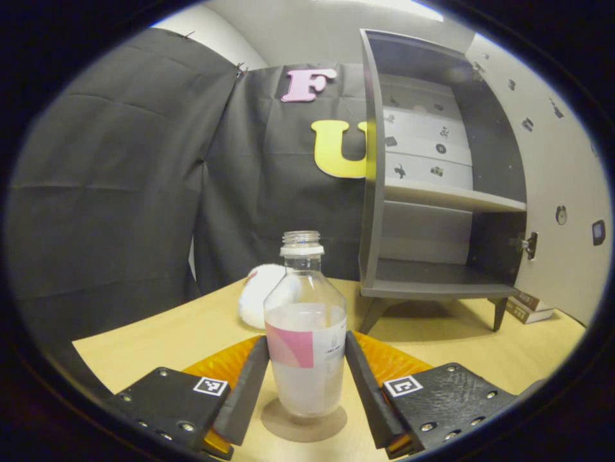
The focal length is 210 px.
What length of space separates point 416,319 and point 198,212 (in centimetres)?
101.1

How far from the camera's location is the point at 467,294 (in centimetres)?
27.5

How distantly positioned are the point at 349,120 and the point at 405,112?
310 mm

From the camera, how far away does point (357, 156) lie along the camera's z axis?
0.79 metres

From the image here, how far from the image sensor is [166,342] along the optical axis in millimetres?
261

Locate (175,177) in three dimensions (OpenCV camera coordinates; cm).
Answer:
(-57.8, -26.8, 73.3)

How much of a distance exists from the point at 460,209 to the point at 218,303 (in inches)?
30.21

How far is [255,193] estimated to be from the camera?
2.944ft

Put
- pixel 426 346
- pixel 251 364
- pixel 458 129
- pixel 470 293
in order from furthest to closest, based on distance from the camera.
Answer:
pixel 458 129 → pixel 426 346 → pixel 470 293 → pixel 251 364

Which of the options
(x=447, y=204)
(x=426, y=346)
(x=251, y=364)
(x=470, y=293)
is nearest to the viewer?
(x=251, y=364)

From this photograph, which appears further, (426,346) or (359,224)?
(359,224)

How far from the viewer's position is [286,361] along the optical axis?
0.348ft

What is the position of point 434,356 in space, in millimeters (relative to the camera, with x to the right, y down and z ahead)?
(251, 280, 274)

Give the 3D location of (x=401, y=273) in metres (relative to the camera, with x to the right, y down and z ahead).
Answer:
(0.218, 0.109, 0.427)

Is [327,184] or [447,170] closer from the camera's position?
[447,170]

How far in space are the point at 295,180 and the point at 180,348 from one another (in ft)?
2.56

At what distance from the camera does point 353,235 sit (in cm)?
81.1

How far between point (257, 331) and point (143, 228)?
0.64m

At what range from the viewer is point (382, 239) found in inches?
22.85

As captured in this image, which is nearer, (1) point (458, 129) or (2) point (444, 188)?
(2) point (444, 188)

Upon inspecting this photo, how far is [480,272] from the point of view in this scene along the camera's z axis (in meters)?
0.41

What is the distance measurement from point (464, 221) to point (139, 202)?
1.15 metres

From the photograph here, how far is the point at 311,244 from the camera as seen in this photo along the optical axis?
12.5 cm
